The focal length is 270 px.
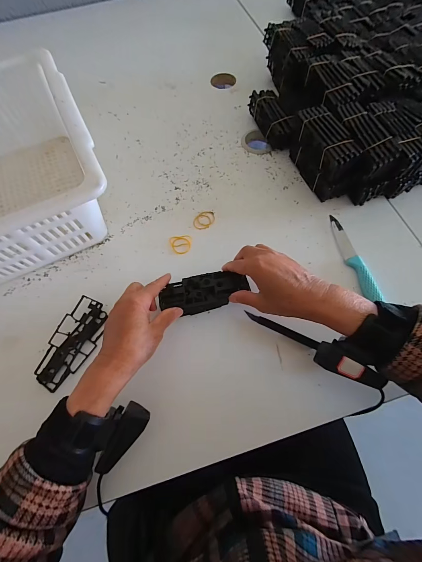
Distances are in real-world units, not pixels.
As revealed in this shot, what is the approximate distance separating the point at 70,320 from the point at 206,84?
23.85 inches

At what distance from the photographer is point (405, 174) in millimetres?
419

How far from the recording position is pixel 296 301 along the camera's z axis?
297mm

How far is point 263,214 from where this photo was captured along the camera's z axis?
471 mm

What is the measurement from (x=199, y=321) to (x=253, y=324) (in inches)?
3.12

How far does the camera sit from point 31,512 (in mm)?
224

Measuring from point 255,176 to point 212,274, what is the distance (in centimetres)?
23.7

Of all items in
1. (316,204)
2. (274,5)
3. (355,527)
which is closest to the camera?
(355,527)

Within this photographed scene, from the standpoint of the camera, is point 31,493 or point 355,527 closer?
point 31,493

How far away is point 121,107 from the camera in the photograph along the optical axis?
2.011 ft

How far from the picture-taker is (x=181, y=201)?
0.490 meters

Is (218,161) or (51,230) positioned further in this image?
(218,161)

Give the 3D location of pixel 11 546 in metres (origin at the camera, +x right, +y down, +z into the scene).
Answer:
(-0.159, 0.212, 0.216)

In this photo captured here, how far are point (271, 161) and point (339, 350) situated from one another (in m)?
0.381

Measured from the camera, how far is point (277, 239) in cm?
44.5

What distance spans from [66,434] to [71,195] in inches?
10.20

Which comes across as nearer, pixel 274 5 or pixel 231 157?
pixel 231 157

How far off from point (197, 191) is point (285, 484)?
489 mm

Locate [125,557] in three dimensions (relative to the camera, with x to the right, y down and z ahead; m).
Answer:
(-0.141, 0.457, 0.447)

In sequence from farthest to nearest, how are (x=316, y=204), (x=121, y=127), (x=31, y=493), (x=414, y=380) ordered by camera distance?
(x=121, y=127) > (x=316, y=204) > (x=414, y=380) > (x=31, y=493)

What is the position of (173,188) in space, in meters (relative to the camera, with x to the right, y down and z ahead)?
(-0.070, -0.171, 0.503)

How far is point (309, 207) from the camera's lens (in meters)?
0.471

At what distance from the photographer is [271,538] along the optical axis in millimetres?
271
